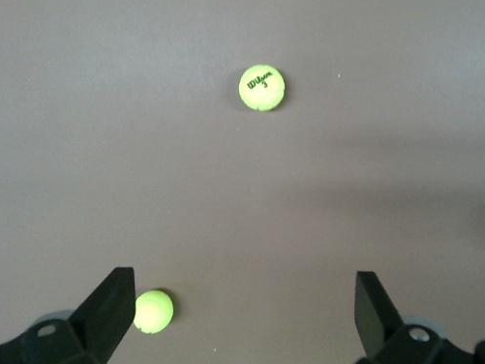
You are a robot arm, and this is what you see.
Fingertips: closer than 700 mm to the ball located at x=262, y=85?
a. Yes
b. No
a.

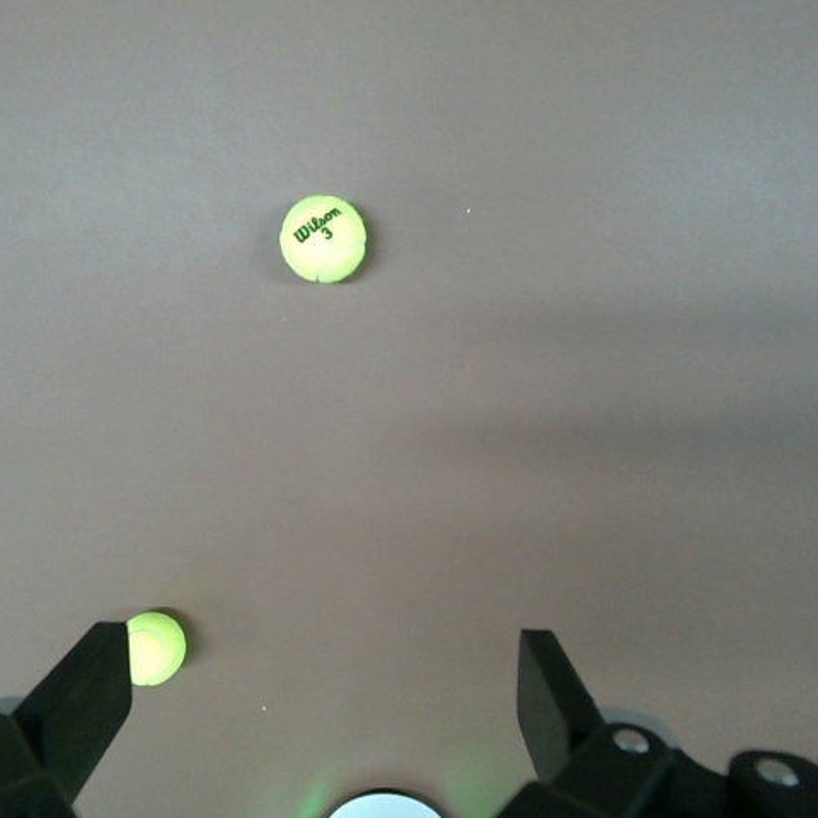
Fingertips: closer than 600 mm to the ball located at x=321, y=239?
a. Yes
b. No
a.

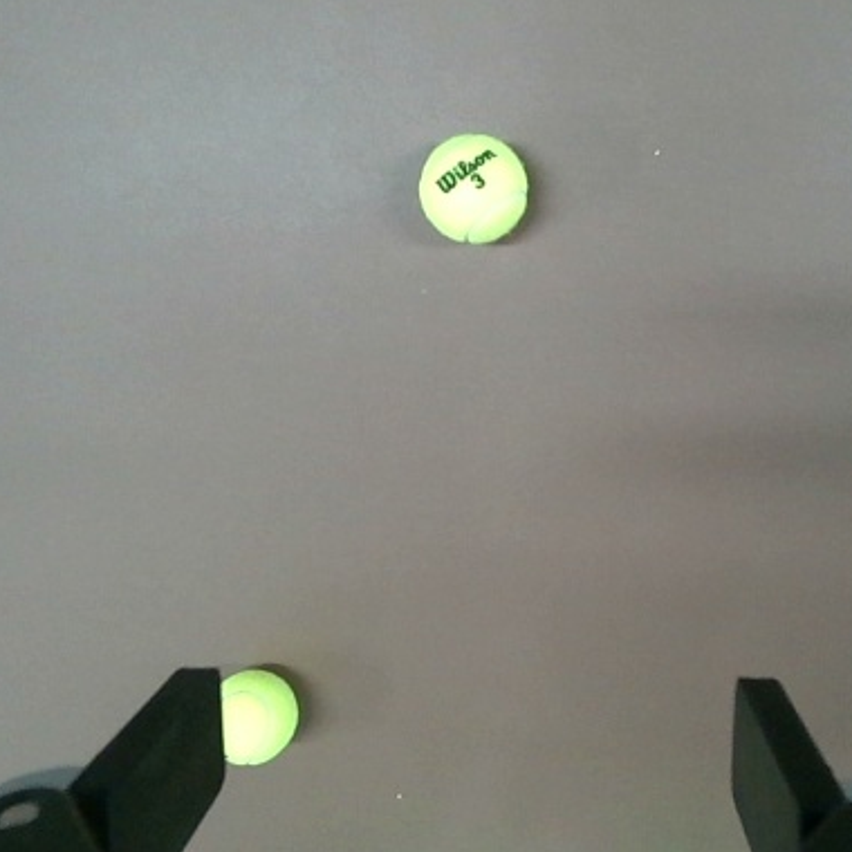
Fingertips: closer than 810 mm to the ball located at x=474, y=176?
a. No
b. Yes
b.

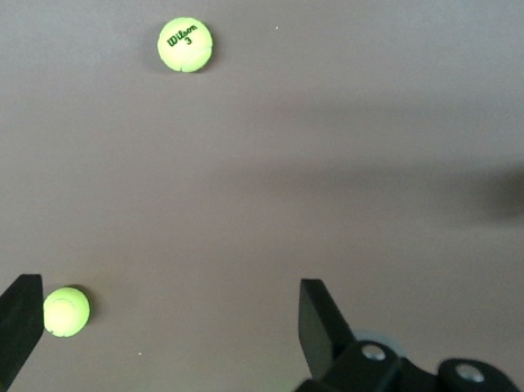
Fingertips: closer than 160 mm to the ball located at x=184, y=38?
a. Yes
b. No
b.

